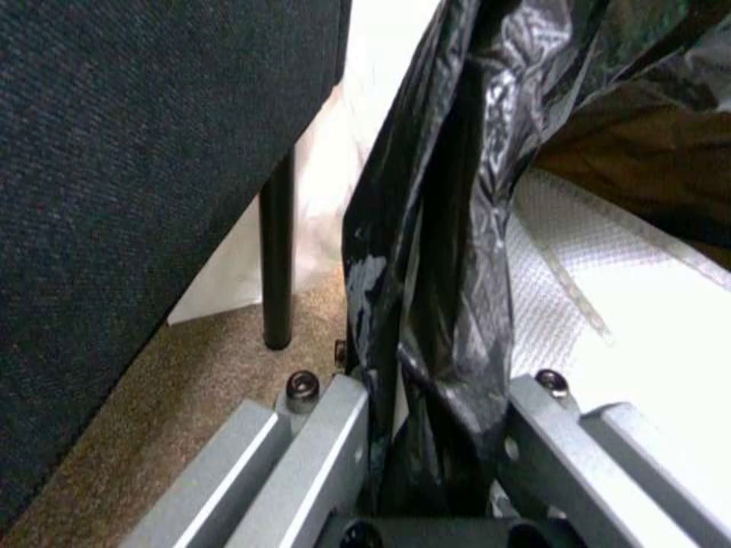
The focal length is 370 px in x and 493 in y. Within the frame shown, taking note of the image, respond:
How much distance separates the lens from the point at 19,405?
78 millimetres

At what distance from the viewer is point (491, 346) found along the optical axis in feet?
0.255

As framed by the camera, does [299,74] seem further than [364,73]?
No

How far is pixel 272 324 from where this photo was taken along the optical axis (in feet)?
1.059

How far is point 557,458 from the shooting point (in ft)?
0.231

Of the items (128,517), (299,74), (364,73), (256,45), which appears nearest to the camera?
(256,45)

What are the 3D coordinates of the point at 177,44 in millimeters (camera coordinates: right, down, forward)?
(-45, -42, 88)

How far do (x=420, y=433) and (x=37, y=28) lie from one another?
3.61 inches

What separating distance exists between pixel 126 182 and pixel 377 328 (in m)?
0.064

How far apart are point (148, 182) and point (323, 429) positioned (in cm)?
6.4

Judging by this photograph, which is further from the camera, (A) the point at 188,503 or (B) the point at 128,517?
(B) the point at 128,517

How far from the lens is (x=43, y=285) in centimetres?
7.4

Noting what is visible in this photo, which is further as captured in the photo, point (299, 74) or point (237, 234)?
point (237, 234)

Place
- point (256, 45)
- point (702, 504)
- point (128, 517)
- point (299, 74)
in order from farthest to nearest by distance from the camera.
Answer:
point (128, 517)
point (299, 74)
point (256, 45)
point (702, 504)

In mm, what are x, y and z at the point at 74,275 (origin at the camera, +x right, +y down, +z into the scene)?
(-64, 0, 80)

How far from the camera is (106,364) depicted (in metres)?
0.099

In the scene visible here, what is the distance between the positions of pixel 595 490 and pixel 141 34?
0.111m

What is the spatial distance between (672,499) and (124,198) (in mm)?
121

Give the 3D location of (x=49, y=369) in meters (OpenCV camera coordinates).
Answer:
(-0.071, 0.016, 0.082)

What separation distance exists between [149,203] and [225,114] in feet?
0.113

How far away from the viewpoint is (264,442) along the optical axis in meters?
0.076

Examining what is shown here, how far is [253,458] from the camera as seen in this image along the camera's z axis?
0.238ft

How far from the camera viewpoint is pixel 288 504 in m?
0.064
